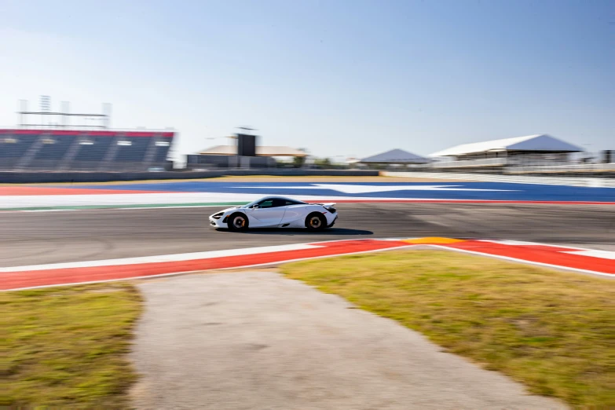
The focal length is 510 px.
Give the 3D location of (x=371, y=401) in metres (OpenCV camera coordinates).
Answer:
(0.42, 1.31, 3.43)

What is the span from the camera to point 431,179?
1725 inches

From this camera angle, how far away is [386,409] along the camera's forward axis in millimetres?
3316

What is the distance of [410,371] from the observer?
3982mm

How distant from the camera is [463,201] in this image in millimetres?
25172

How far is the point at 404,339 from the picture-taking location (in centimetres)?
477

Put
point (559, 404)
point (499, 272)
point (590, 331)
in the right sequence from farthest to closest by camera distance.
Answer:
point (499, 272), point (590, 331), point (559, 404)

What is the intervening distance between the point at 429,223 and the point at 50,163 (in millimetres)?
37919

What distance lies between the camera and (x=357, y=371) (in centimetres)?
397

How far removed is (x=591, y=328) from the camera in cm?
504

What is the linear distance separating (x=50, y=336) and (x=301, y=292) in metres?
3.10

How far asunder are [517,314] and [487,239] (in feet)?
25.5

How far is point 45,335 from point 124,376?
138 centimetres

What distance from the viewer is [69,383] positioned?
3596 mm

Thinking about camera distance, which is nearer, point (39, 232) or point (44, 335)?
point (44, 335)

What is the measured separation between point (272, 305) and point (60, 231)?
9.71m

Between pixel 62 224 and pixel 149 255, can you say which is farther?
pixel 62 224

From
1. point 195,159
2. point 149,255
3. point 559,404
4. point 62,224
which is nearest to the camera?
point 559,404

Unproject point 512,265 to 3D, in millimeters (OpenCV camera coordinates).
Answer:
(3474, 1018, 8711)

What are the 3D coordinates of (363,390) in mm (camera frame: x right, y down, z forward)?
(392, 1306, 3613)

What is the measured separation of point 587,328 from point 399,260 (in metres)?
4.26

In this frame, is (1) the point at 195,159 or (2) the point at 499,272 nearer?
(2) the point at 499,272

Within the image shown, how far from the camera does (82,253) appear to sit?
10273mm
